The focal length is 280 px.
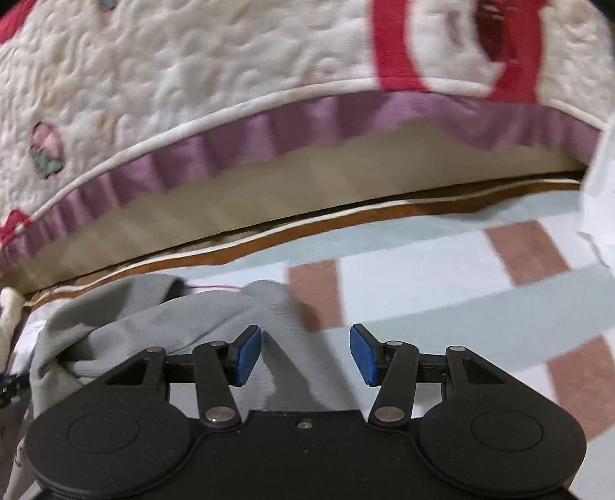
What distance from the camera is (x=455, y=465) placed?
3.7 centimetres

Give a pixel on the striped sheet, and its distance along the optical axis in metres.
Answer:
(441,269), 0.211 metres

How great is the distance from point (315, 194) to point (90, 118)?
0.816 ft

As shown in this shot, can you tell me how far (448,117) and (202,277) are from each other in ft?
0.865

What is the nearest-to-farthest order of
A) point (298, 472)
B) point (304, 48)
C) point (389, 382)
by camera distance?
1. point (298, 472)
2. point (389, 382)
3. point (304, 48)

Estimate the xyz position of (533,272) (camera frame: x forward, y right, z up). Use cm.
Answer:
(18.0, 19.0, -0.6)

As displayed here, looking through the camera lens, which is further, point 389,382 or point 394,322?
point 394,322

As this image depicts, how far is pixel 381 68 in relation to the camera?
16.6 centimetres

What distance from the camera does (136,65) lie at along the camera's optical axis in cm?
16.7

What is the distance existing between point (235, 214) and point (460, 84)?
0.818 feet

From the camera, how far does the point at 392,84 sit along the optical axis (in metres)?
0.168

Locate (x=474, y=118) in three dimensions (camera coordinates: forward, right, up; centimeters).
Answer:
(16.9, 13.1, 11.2)

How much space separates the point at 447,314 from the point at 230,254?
8.39 inches

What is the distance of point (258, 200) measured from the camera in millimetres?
286

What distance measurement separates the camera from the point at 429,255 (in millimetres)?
223

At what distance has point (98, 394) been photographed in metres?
0.052

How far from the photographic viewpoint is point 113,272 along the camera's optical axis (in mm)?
342

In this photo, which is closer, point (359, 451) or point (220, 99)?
point (359, 451)
